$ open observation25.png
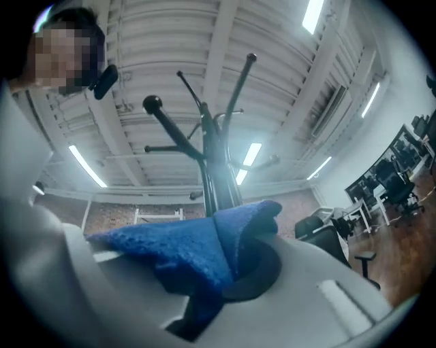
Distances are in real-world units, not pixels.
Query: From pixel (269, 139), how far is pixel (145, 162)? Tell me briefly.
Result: approx 3.03 metres
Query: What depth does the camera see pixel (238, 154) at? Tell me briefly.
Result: I'd say 2.48 metres.
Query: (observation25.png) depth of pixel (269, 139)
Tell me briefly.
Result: I'd say 2.26 metres.
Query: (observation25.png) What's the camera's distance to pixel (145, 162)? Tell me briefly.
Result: It's 2.14 metres away.
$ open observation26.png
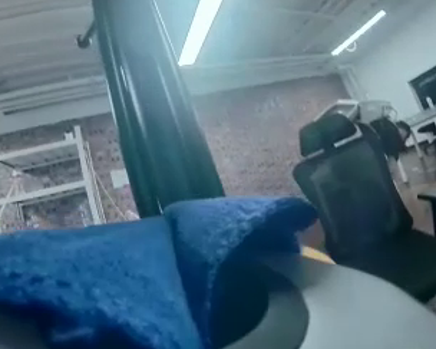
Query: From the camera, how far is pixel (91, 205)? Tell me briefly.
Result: About 1.81 metres from the camera.
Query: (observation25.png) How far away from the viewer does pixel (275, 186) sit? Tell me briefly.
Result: Roughly 3.52 metres from the viewpoint.
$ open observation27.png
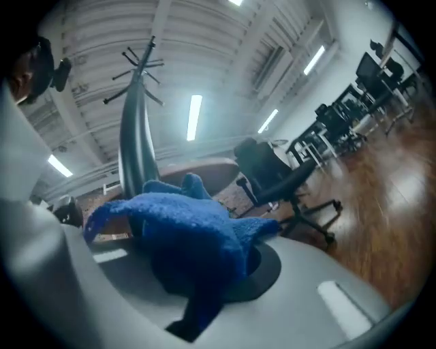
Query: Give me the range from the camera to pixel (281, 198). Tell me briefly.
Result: Roughly 0.65 metres.
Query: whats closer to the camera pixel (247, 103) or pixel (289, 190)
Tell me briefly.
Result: Going with pixel (289, 190).
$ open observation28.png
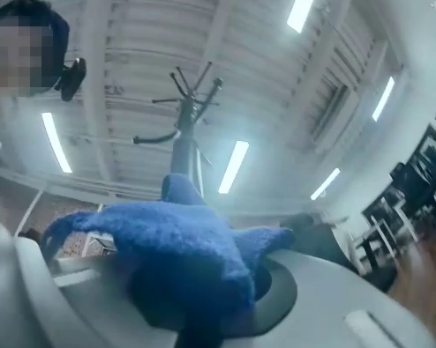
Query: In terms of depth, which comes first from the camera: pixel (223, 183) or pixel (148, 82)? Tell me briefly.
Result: Pixel (148, 82) is in front.
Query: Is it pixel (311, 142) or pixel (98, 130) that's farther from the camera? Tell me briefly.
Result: Pixel (311, 142), it's more distant.
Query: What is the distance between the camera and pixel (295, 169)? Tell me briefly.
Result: Depth: 3.51 metres.
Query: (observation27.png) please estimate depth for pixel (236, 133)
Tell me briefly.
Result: The depth is 4.45 metres.
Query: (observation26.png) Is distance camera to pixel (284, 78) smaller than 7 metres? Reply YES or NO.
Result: YES
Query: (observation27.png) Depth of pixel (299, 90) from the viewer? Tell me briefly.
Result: It's about 2.75 metres away.
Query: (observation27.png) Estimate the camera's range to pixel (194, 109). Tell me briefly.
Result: Somewhere near 1.83 metres.
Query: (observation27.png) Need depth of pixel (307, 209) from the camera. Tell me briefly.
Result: Looks like 0.73 metres.
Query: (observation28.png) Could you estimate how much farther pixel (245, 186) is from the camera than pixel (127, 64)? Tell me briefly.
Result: Roughly 2.25 metres.
